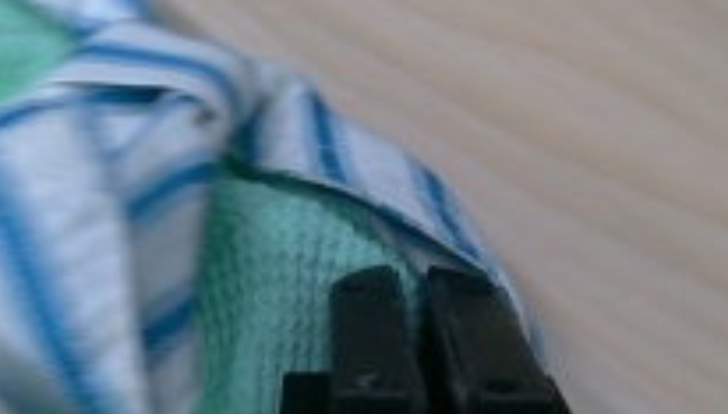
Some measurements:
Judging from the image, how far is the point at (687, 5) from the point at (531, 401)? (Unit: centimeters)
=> 13.6cm
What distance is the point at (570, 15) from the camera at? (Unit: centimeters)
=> 17.3cm
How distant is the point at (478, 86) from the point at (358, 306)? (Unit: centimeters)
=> 8.4cm
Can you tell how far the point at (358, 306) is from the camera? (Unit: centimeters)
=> 8.9cm
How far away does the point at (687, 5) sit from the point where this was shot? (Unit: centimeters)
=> 17.7cm
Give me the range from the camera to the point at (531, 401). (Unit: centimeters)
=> 7.0cm
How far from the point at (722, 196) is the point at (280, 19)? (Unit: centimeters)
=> 9.6cm
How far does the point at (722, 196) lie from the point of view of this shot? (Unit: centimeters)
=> 15.4cm
